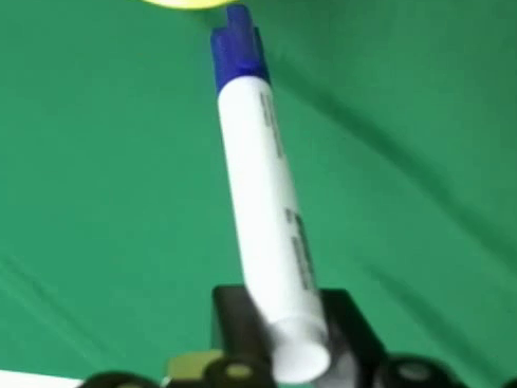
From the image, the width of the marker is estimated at 14 mm.
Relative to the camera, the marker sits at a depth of 165 mm.
